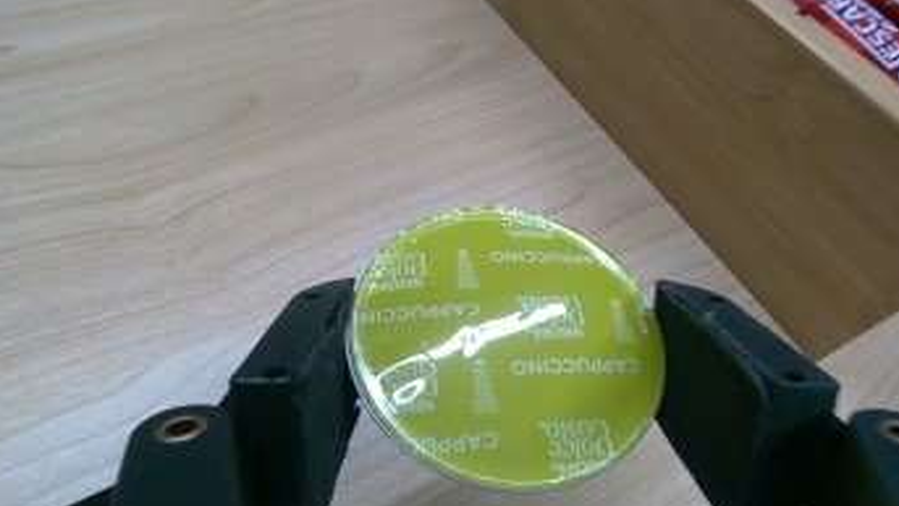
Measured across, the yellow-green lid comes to 5 centimetres.
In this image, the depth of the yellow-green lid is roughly 8 centimetres.
